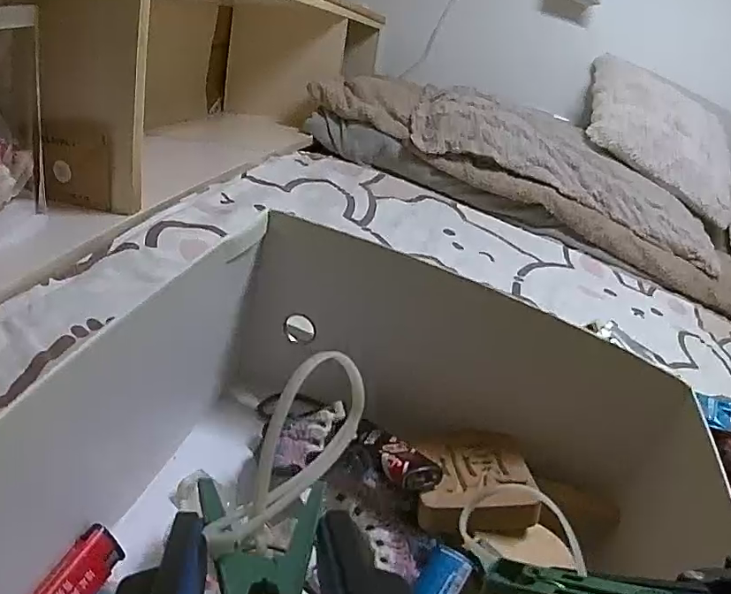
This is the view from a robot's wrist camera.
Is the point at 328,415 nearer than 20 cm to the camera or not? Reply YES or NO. NO
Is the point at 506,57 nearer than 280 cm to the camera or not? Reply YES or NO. YES
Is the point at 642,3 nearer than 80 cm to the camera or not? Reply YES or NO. NO
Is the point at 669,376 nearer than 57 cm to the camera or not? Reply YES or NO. YES
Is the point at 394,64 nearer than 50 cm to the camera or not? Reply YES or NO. NO
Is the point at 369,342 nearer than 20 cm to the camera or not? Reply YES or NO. NO
